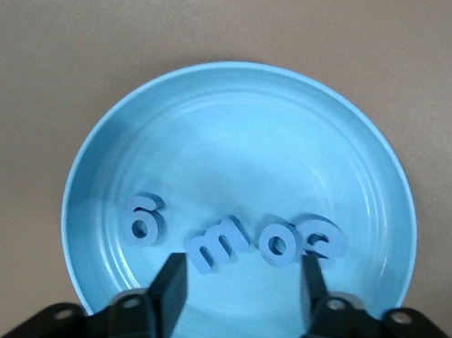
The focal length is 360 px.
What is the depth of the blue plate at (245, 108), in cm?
19.4
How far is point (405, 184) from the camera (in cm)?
18.0
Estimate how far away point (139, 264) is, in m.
0.218
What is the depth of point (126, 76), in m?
0.207
